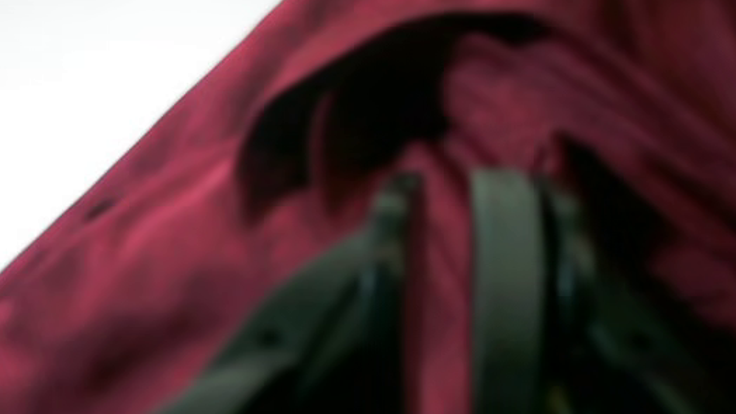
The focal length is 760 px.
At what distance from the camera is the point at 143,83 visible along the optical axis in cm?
22.6

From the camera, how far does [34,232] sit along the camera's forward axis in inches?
8.96

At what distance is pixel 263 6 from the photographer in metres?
0.219

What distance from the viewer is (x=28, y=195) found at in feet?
0.757

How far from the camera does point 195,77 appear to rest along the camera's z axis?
0.724ft

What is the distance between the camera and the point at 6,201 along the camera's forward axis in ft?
0.763
